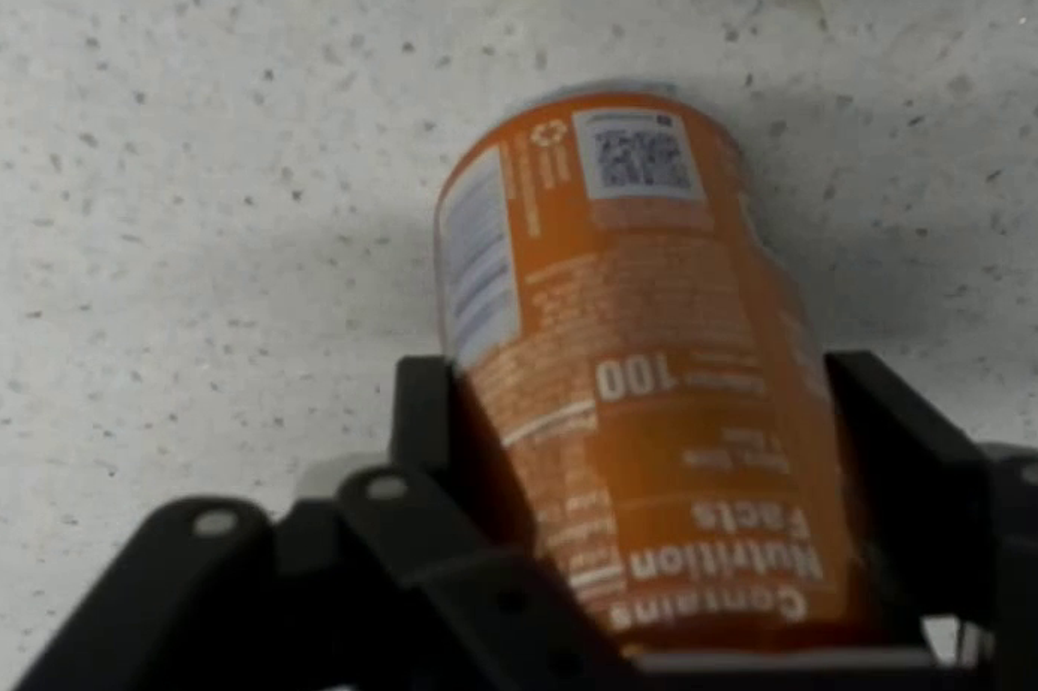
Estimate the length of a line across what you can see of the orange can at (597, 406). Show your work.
True size ≈ 4.6 cm
Edges: (480, 444), (809, 339)
Apparent size = √((809 - 480)² + (444 - 339)²) = 345 px
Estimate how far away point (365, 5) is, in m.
0.165
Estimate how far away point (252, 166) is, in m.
0.184
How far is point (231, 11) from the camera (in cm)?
16.5
